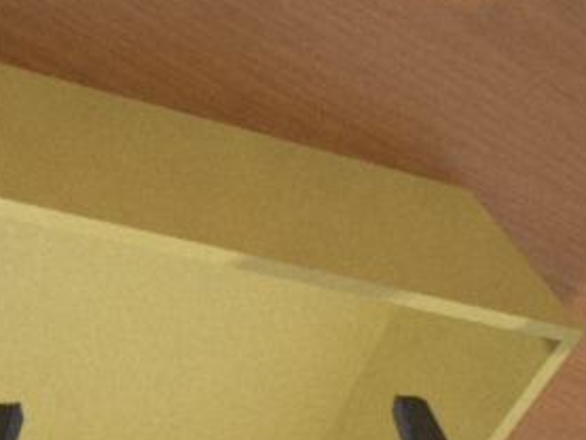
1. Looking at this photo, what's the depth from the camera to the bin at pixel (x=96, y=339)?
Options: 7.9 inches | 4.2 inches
7.9 inches
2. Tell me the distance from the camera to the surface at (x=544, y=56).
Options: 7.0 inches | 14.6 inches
7.0 inches
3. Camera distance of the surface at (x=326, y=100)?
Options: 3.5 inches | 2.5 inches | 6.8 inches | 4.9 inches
6.8 inches
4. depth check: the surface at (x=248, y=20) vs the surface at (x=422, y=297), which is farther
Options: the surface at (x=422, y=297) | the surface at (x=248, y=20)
the surface at (x=248, y=20)
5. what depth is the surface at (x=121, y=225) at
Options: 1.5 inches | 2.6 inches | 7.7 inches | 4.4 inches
4.4 inches
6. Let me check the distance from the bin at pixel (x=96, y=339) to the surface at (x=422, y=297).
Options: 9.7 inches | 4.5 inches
4.5 inches
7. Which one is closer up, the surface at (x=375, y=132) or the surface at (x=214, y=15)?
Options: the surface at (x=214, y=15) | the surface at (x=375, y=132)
the surface at (x=214, y=15)
